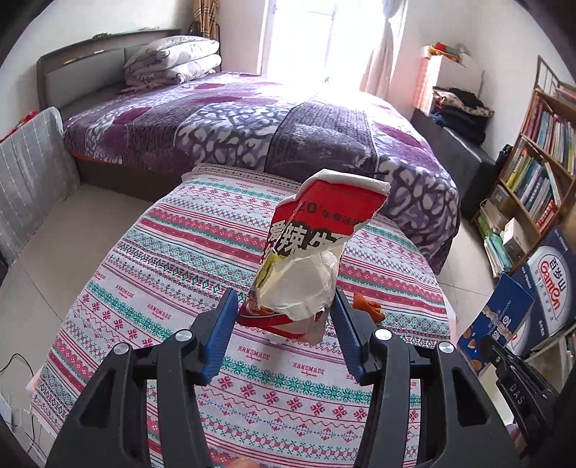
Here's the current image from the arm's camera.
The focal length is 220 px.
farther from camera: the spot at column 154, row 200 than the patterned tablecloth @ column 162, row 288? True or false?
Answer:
true
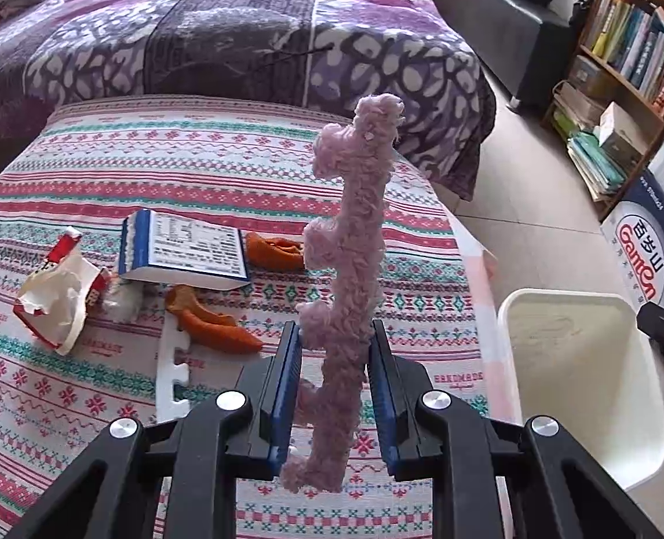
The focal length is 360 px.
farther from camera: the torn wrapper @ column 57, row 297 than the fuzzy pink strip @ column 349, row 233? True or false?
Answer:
true
